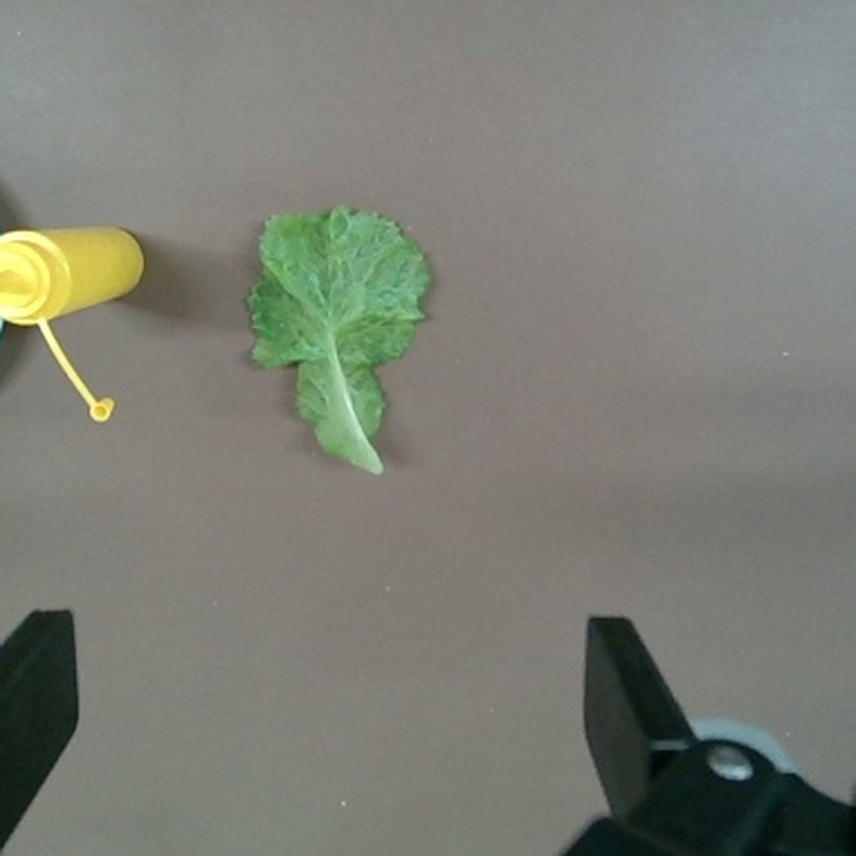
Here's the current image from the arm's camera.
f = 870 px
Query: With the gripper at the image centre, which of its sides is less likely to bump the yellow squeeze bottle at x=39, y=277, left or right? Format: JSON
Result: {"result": "right"}
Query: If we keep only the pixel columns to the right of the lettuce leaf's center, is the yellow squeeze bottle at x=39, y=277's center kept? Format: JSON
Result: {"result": "no"}
